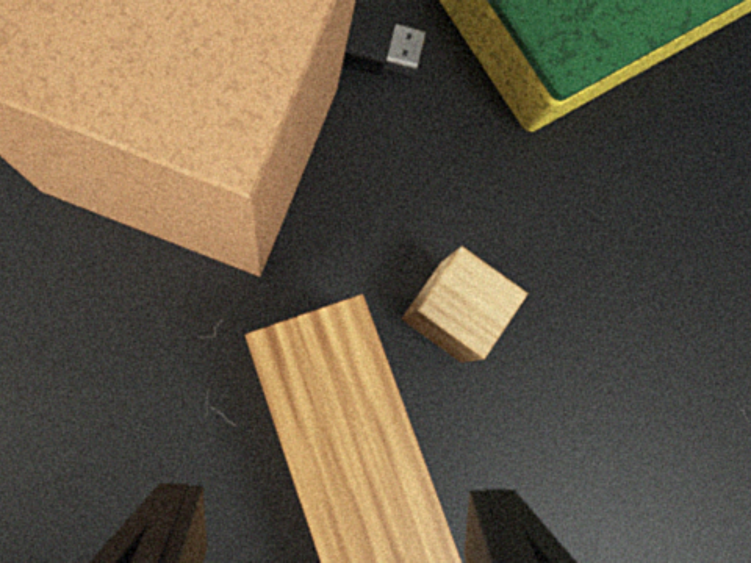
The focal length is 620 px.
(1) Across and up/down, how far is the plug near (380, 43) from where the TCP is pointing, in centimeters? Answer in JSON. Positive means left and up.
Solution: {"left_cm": -1.4, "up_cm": 7.8}
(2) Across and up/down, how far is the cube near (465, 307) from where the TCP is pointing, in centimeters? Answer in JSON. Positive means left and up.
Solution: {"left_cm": -3.9, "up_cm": 0.1}
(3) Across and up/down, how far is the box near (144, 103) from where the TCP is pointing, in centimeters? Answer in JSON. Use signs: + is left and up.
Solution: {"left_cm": 4.0, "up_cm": 6.2}
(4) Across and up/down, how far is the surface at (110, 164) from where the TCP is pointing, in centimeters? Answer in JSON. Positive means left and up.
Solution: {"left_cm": 5.2, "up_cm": 4.8}
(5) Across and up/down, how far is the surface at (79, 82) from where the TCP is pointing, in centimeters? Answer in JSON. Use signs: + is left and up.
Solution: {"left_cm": 5.3, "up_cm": 6.6}
